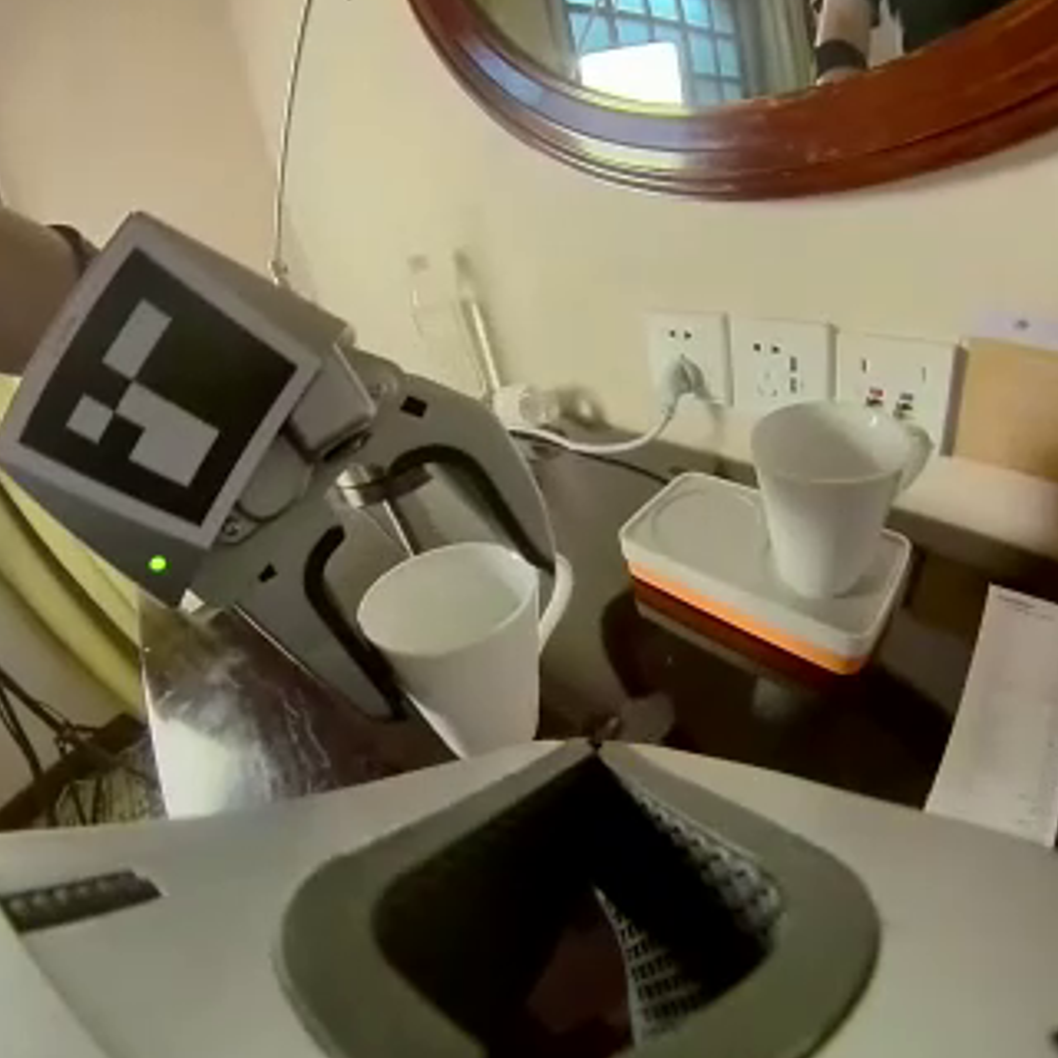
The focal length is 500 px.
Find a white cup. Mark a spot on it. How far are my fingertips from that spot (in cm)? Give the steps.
Where the fingertips would meet: at (570, 717), depth ≈ 10.7 cm
White cup: at (451, 619), depth ≈ 23.9 cm
Ahead = object depth - fingertip depth = 23.9 - 10.7 = 13.2 cm
Right of the fingertips ≈ -6.8 cm
Down from the fingertips ≈ 1.5 cm
Straight-line distance = √(ahead² + right² + down²) = √(13.2² + (-6.8)² + 1.5²) = 14.9 cm
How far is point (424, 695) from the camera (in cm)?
19.6
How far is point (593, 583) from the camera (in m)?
0.38
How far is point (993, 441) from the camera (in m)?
0.30
